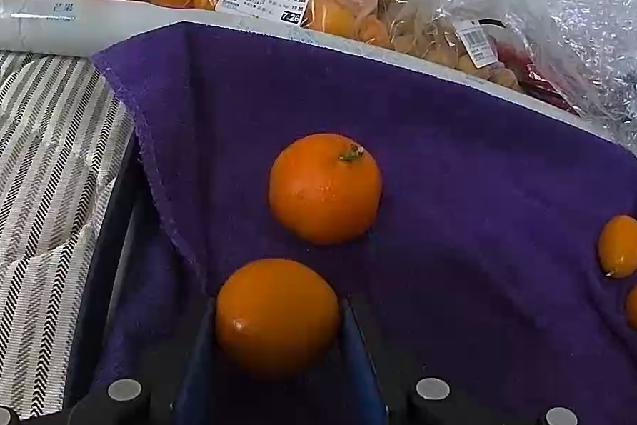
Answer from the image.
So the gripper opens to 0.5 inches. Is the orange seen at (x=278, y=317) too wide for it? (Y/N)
Y.

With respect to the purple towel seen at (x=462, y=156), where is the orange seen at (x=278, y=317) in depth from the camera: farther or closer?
closer

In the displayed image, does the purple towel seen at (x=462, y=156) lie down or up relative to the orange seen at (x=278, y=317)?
up

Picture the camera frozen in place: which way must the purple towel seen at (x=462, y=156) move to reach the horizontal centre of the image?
left

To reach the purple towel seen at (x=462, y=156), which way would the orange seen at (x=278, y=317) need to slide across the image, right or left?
right

